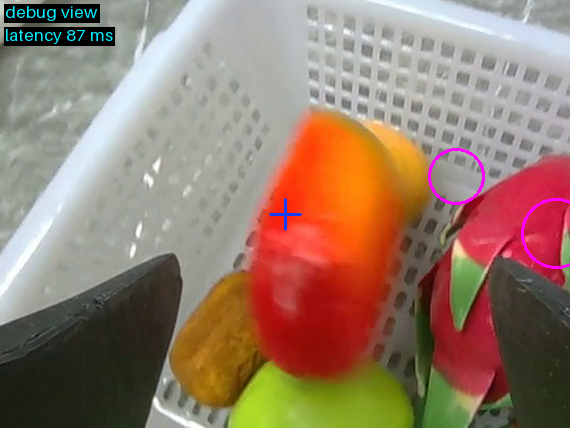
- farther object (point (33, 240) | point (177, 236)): Point (177, 236).
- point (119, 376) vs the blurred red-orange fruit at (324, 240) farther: The blurred red-orange fruit at (324, 240).
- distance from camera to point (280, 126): 33.6 centimetres.
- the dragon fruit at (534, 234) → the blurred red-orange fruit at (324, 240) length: 8.9 centimetres.
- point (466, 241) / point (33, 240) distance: 17.9 centimetres.
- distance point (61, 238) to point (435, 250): 19.3 centimetres.
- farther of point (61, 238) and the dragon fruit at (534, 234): Point (61, 238).
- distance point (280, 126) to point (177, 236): 9.4 centimetres.
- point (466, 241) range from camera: 22.2 centimetres.
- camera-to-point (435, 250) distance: 30.9 centimetres.
